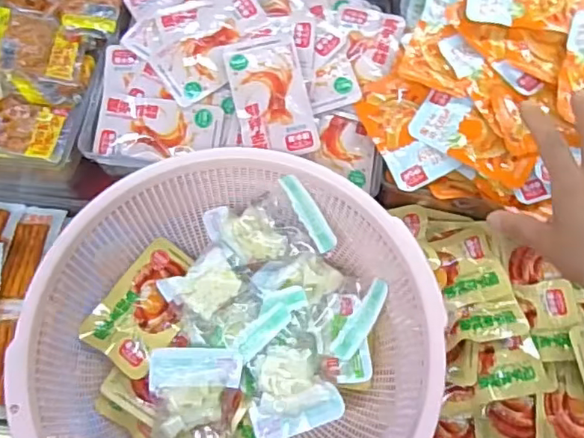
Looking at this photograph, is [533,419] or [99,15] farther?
[99,15]

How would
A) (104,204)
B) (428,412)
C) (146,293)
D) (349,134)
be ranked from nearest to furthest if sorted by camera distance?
(428,412) < (104,204) < (146,293) < (349,134)

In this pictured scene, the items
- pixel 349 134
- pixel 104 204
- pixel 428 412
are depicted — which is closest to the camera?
pixel 428 412

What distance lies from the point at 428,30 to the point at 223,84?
8.38 inches

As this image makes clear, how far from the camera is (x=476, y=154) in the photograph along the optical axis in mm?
545

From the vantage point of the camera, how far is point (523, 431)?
21.22 inches

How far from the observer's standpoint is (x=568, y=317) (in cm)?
54.5

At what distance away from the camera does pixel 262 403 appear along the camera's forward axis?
1.589 ft

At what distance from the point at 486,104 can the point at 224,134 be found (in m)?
0.26

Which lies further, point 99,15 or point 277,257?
point 99,15

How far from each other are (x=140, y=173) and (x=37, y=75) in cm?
20.1

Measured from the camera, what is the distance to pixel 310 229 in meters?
0.52

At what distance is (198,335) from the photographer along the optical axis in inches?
19.90

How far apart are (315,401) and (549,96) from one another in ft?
1.17

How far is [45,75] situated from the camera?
0.58m

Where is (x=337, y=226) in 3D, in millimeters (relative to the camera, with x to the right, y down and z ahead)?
(41, 6, 523)

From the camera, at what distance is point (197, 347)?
0.49 metres

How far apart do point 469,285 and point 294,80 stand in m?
0.26

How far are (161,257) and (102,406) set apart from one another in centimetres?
14.0

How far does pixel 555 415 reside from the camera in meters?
0.54

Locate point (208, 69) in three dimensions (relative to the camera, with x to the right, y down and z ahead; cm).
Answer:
(-8.7, -15.5, 58.7)

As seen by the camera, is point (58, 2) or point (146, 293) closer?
point (146, 293)

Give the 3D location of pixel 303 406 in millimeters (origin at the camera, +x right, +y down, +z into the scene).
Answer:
(9, 155, 480)
